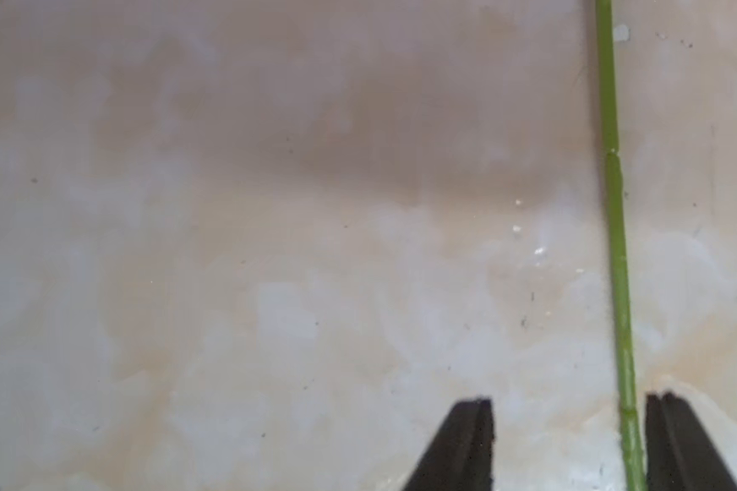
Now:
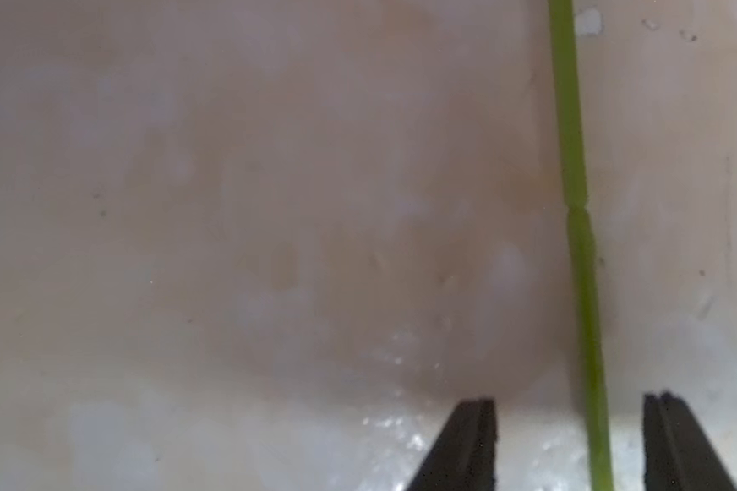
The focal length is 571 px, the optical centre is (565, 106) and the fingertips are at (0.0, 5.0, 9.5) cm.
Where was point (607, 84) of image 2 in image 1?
[632, 74]
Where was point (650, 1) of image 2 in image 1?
[662, 20]
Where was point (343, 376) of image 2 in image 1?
[449, 268]
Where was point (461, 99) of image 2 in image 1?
[533, 81]
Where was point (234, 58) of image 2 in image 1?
[383, 51]
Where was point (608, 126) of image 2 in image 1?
[633, 102]
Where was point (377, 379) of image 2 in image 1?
[472, 272]
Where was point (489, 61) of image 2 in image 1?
[554, 56]
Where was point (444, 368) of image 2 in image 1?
[517, 266]
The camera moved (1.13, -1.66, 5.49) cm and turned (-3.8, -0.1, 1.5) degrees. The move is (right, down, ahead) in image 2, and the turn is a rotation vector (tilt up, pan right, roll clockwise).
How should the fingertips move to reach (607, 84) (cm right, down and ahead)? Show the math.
Match in image 1: (632, 74)
Lens distortion: small
Without the rotation = (632, 74) rotated by (3.8, 0.1, -1.5) degrees = (632, 34)
Parallax in y = 34 - 84 = -50 px
Pixels from centre = 34 - 106 = -72 px
Depth = (focal length * move down - pixels from centre * move ahead) / parallax = (571 * (-1.66) - (-72) * 5.49) / (-50) = (-947.86 - (-395.28)) / (-50) = -552.58 / (-50) = 11.1 cm
Right of the camera = (x - centre x) * depth / focal length = (607 - 565) * 11.1 / 571 = 0.8 cm
Down from the camera = (y - centre y) * depth / focal length = (84 - 106) * 11.1 / 571 = -0.4 cm
From the fingertips = (right, down, depth) - fingertips = (0.8, -0.4, 11.1) - (0.0, 5.0, 9.5) = (0.8, -5.4, 1.6) cm
Between the fingers? no
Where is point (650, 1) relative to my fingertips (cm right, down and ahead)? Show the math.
Match in image 1: (662, 20)
Lens distortion: small
Without the rotation = (662, 20) rotated by (3.8, 0.1, -1.5) degrees = (661, -22)
Parallax in y = -22 - 1 = -23 px
Pixels from centre = -22 - 106 = -128 px
Depth = (focal length * move down - pixels from centre * move ahead) / parallax = (571 * (-1.66) - (-128) * 5.49) / (-23) = (-947.86 - (-702.72)) / (-23) = -245.14 / (-23) = 10.7 cm
Right of the camera = (x - centre x) * depth / focal length = (650 - 565) * 10.7 / 571 = 1.6 cm
Down from the camera = (y - centre y) * depth / focal length = (1 - 106) * 10.7 / 571 = -2.0 cm
From the fingertips = (right, down, depth) - fingertips = (1.6, -2.0, 10.7) - (0.0, 5.0, 9.5) = (1.6, -7.0, 1.2) cm
Between the fingers? no
